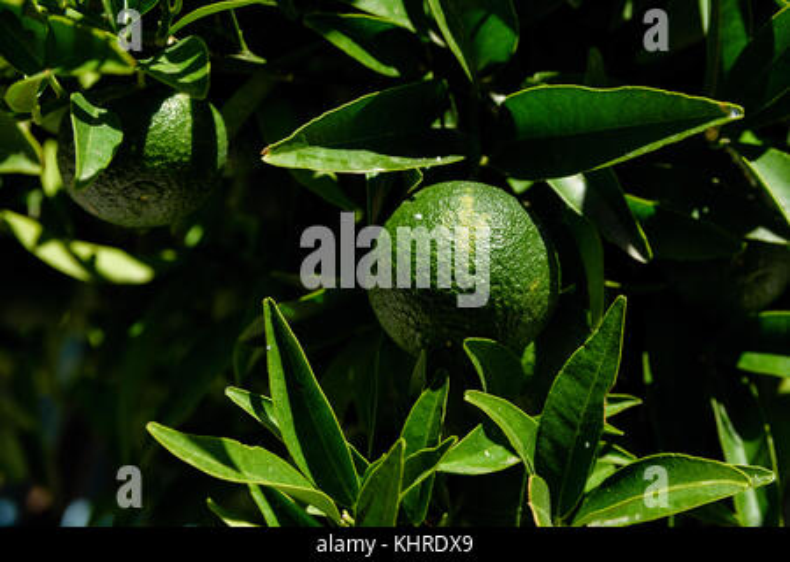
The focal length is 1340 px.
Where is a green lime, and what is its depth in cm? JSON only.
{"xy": [494, 280], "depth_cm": 41.3}
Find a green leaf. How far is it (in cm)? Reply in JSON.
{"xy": [596, 127], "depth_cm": 41.4}
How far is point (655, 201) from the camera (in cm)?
45.8
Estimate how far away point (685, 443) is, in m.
0.477
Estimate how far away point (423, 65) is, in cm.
46.9
